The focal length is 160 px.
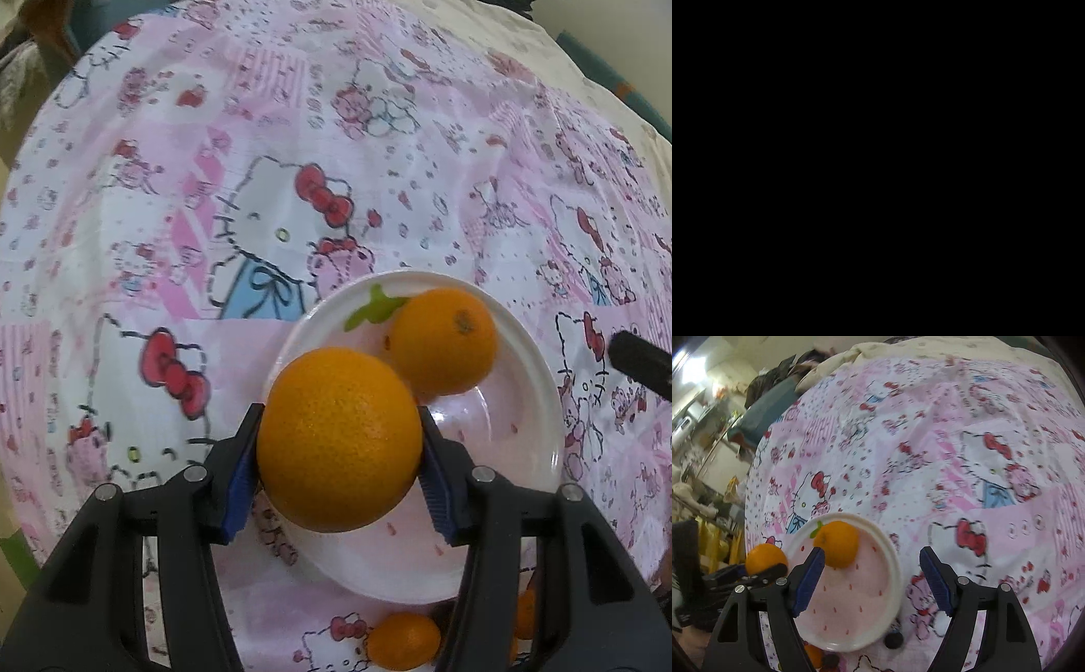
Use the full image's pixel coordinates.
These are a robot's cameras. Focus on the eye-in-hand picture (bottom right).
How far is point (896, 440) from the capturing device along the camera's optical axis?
0.862 feet

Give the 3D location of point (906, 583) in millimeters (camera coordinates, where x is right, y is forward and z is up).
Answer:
(39, 164, -85)

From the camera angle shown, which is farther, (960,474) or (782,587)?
(960,474)

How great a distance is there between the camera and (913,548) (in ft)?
0.589

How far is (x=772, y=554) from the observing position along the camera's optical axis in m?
0.169

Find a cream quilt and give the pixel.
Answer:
[891,349]

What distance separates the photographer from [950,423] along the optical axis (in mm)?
232

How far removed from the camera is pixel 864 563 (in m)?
0.204

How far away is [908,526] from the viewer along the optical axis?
0.196 metres

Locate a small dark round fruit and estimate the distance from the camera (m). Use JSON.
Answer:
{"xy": [894, 640], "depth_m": 0.135}

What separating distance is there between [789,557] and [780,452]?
298 mm

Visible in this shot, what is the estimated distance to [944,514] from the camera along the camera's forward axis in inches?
6.83

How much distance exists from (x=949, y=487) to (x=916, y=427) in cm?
12.9

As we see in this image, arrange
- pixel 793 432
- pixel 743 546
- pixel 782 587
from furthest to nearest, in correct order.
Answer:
pixel 743 546
pixel 793 432
pixel 782 587

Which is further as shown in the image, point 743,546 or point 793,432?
point 743,546

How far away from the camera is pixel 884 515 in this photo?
21.9 cm

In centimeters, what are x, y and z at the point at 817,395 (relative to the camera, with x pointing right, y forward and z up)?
(-18.5, 41.5, 37.9)

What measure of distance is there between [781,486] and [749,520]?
14.9 cm
